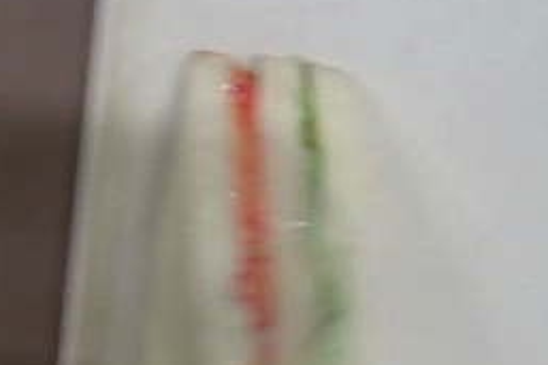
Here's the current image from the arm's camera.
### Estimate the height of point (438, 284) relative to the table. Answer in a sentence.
It's 0.0 inches up.

